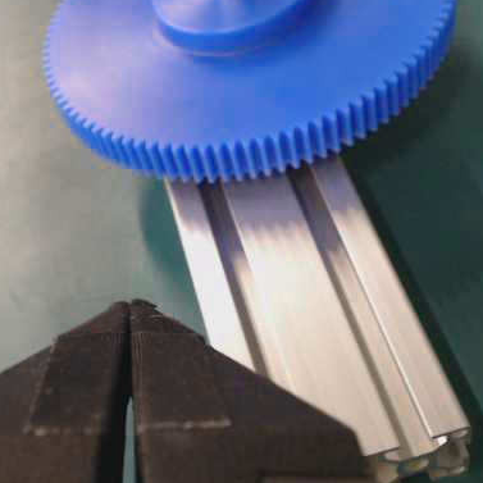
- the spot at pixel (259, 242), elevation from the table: 2.7 cm
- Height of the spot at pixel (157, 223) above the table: 0.0 cm
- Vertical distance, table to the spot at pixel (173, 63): 5.4 cm
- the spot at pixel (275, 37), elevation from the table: 5.6 cm
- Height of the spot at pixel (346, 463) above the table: 16.3 cm
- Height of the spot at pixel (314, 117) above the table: 5.2 cm
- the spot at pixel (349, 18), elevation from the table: 5.4 cm
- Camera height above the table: 23.6 cm
